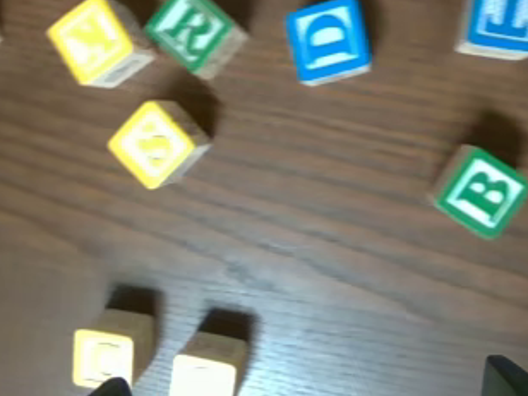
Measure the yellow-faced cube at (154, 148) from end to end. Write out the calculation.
Actual size ≈ 3.8 cm
Opposite edges: (131, 172), (188, 115)
Size in pixels = √((188 − 131)² + (172 − 115)²) = 81 px
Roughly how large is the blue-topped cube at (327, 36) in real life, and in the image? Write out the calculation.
Actual size ≈ 3.2 cm
Opposite edges: (319, 4), (338, 79)
Size in pixels = √((338 − 319)² + (79 − 4)²) = 77 px
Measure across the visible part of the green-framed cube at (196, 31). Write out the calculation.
Actual size ≈ 2.8 cm
Opposite edges: (175, 57), (217, 7)
Size in pixels = √((217 − 175)² + (57 − 7)²) = 65 px
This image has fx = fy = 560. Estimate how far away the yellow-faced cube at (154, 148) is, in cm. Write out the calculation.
Distance = focal length × actual size ÷ size in pixels = 560 × 3.8 ÷ 81 = 26.3 cm
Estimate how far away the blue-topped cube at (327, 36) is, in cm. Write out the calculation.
Distance = focal length × actual size ÷ size in pixels = 560 × 3.2 ÷ 77 = 23.3 cm
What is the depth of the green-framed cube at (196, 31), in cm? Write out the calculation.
Distance = focal length × actual size ÷ size in pixels = 560 × 2.8 ÷ 65 = 24.1 cm
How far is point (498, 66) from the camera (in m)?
0.257
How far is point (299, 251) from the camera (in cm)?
28.3
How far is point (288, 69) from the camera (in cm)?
27.0
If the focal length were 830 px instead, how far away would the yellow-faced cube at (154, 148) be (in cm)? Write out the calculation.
Distance = focal length × actual size ÷ size in pixels = 830 × 3.8 ÷ 81 = 38.9 cm
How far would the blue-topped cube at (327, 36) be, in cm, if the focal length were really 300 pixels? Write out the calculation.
Distance = focal length × actual size ÷ size in pixels = 300 × 3.2 ÷ 77 = 12.5 cm
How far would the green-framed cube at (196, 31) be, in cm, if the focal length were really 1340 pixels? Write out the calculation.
Distance = focal length × actual size ÷ size in pixels = 1340 × 2.8 ÷ 65 = 57.7 cm
